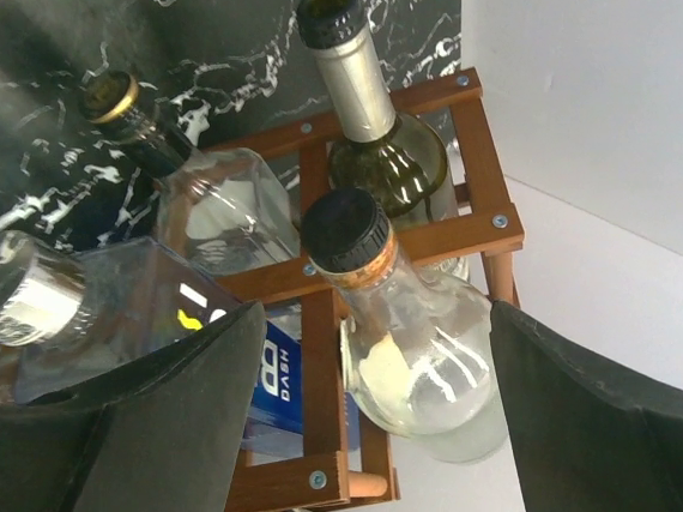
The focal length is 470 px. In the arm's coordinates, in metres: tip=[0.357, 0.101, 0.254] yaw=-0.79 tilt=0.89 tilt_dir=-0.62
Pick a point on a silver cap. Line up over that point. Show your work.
Silver cap: at (38, 281)
Spot straight below the gripper: (336, 281)
Offset right in the picture ≈ -0.064 m
Offset up in the picture ≈ 0.007 m
Picture right, in the arm's axes = (cos(yaw), sin(yaw)) = (cos(-0.79), sin(-0.79)) = (0.704, -0.710)
Picture up, in the arm's axes = (-sin(yaw), cos(yaw)) = (0.710, 0.704)
Move = offset right · picture right + offset up · picture up = -0.064 · (0.704, -0.710) + 0.007 · (0.710, 0.704) = (-0.040, 0.050) m
Target = tip + move = (0.357, 0.101) + (-0.040, 0.050) = (0.317, 0.151) m
Distance to move = √((-0.040)² + 0.050²) = 0.064 m
Already lined up (within 0.02 m)? 0.064 ≥ 0.02, so no
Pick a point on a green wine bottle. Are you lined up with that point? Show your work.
Green wine bottle: at (391, 155)
Spot straight below the gripper: (336, 281)
Offset right in the picture ≈ 0.100 m
Offset up in the picture ≈ -0.019 m (measured parallel to the ground, though from here the point appears above the landing spot)
Picture right, in the arm's axes = (cos(yaw), sin(yaw)) = (cos(-0.79), sin(-0.79)) = (0.704, -0.710)
Picture up, in the arm's axes = (-sin(yaw), cos(yaw)) = (0.710, 0.704)
Move = offset right · picture right + offset up · picture up = 0.100 · (0.704, -0.710) + (-0.019) · (0.710, 0.704) = (0.057, -0.084) m
Target = tip + move = (0.357, 0.101) + (0.057, -0.084) = (0.414, 0.017) m
Distance to move = √(0.057² + (-0.084)²) = 0.102 m
Lined up (within 0.02 m)? 0.102 ≥ 0.02, so no
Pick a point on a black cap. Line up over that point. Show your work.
Black cap: at (345, 227)
Spot straight below the gripper: (336, 281)
Offset right in the picture ≈ 0.006 m
Offset up in the picture ≈ 0.019 m
Picture right, in the arm's axes = (cos(yaw), sin(yaw)) = (cos(-0.79), sin(-0.79)) = (0.704, -0.710)
Picture up, in the arm's axes = (-sin(yaw), cos(yaw)) = (0.710, 0.704)
Move = offset right · picture right + offset up · picture up = 0.006 · (0.704, -0.710) + 0.019 · (0.710, 0.704) = (0.018, 0.009) m
Target = tip + move = (0.357, 0.101) + (0.018, 0.009) = (0.375, 0.110) m
Distance to move = √(0.018² + 0.009²) = 0.02012 m
Already lined up (within 0.02 m)? 0.02012 ≥ 0.02, so no
